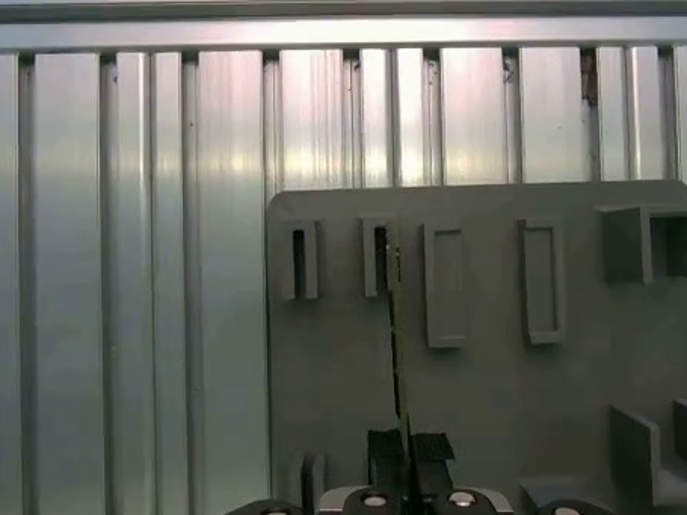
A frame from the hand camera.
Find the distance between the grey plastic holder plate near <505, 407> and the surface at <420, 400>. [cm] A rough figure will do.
4 centimeters
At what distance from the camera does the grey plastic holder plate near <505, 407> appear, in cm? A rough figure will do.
29 centimeters
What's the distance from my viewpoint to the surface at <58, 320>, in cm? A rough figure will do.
29 centimeters
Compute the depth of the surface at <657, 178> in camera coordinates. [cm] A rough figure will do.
29 centimeters
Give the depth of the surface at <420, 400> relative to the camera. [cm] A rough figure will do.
29 centimeters
